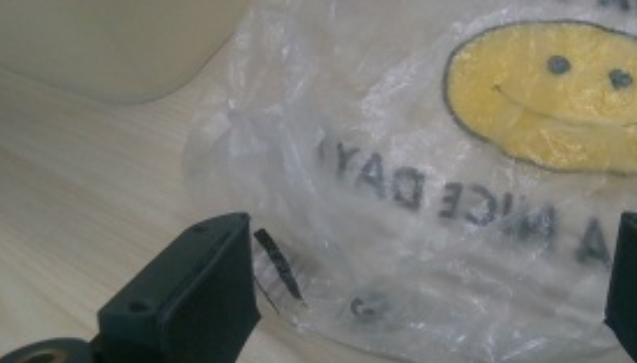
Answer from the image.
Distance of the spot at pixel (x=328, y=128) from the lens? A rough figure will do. ~178mm
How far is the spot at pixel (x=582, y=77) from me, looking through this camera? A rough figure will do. ~162mm
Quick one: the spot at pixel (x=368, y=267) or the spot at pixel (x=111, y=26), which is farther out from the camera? the spot at pixel (x=111, y=26)
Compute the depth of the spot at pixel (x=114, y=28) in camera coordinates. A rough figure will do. ~183mm
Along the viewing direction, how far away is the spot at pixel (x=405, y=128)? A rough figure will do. ~170mm
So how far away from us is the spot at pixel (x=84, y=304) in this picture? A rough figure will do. ~163mm
